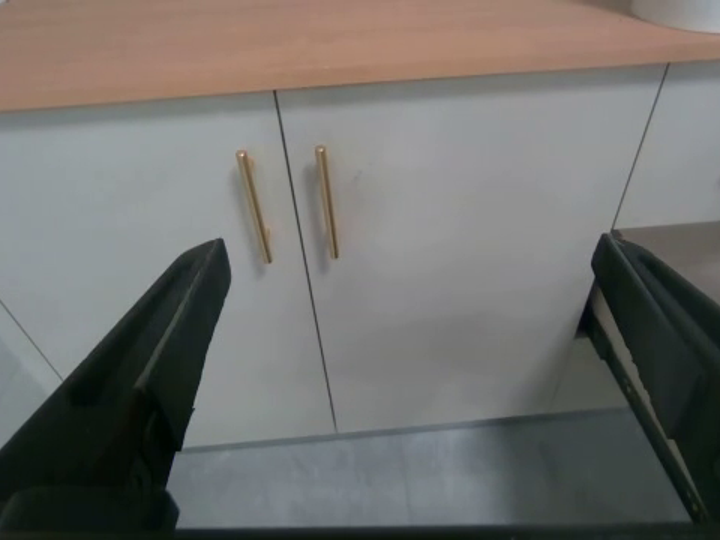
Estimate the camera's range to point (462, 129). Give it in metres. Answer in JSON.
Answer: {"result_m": 0.513}
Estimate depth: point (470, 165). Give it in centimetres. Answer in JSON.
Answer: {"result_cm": 54.3}
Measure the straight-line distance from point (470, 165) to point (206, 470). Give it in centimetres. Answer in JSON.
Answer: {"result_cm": 78.2}
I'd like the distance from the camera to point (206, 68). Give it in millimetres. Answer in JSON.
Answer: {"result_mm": 454}
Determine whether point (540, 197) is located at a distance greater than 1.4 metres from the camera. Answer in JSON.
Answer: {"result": false}
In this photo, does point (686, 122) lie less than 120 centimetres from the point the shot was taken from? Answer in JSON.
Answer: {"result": true}
